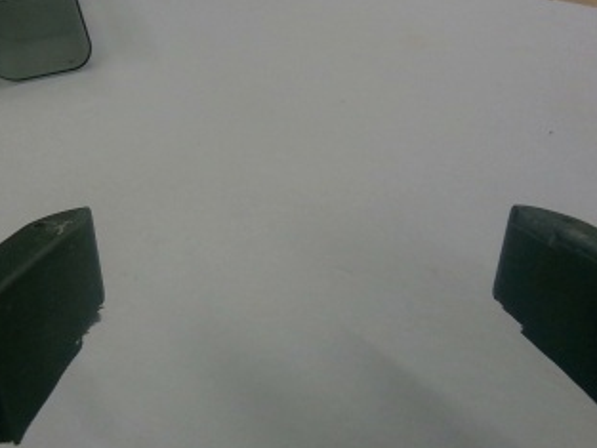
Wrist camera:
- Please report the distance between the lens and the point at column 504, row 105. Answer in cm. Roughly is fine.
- 23 centimeters
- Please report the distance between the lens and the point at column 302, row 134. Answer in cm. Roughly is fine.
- 21 centimeters
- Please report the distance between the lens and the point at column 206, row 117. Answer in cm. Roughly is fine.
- 22 centimeters
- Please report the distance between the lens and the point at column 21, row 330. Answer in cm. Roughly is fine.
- 6 centimeters
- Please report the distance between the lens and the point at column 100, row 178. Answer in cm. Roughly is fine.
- 18 centimeters
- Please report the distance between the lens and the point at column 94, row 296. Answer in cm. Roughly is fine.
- 8 centimeters
